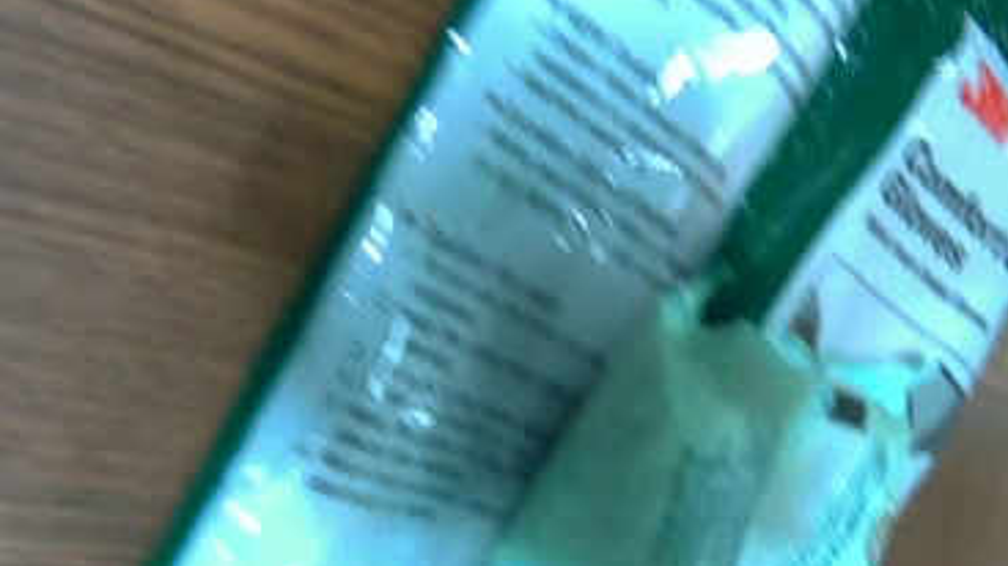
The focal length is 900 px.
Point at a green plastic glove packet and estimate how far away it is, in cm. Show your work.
Position in the image: (718, 9)
Endpoints: (335, 239), (878, 541)
Size in pixels = √((878 - 335)² + (541 - 239)²) = 621 px
Actual size ≈ 9.7 cm
Depth = focal length × actual size / size in pixels = 900 × 9.7 / 621 = 14.1 cm
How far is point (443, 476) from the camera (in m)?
0.133
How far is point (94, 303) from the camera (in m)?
0.114
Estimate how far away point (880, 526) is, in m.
0.148
